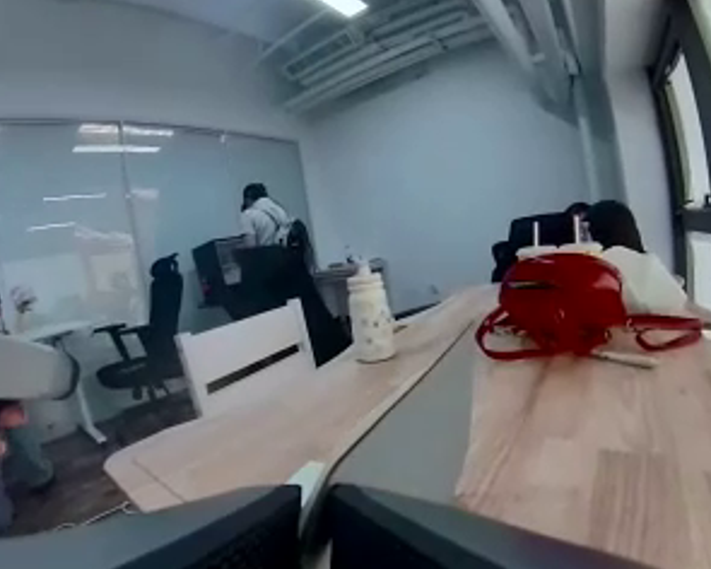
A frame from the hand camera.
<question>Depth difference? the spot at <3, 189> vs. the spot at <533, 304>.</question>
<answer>1.24 m</answer>
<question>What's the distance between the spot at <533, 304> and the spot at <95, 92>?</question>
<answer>3.33 m</answer>
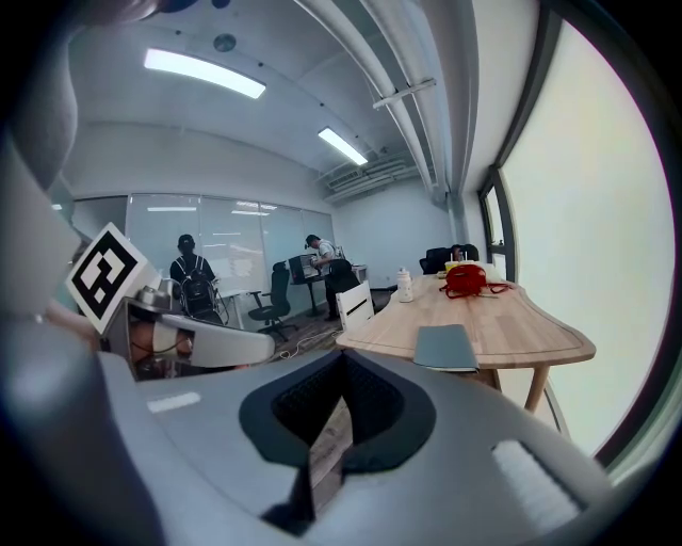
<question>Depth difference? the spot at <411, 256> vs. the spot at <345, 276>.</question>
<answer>2.00 m</answer>
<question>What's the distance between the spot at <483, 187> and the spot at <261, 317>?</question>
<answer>3.55 m</answer>
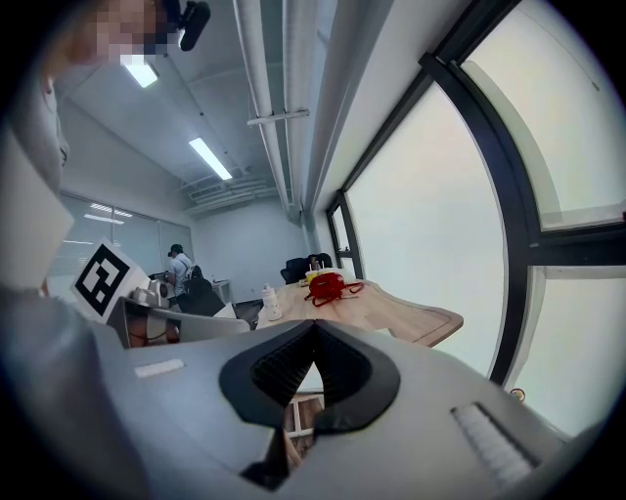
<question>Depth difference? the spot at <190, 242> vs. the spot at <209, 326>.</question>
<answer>3.05 m</answer>
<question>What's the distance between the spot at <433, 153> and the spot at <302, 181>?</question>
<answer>1.75 m</answer>
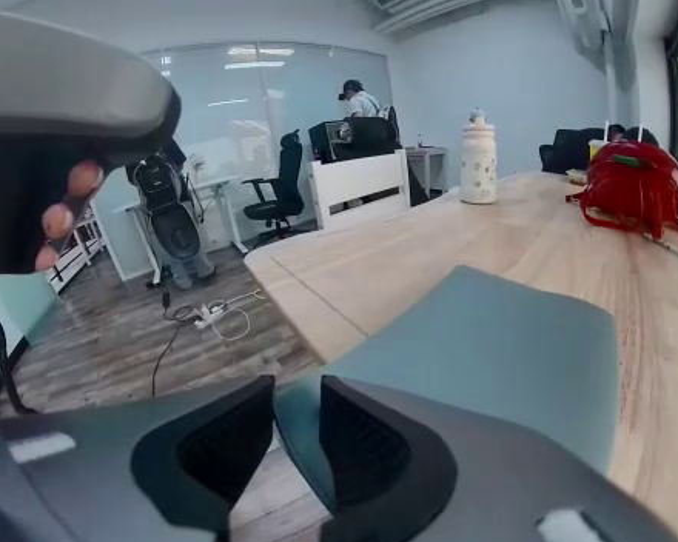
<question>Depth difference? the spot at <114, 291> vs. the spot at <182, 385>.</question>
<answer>0.78 m</answer>
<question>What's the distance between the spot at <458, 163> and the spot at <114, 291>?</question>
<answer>4.60 m</answer>
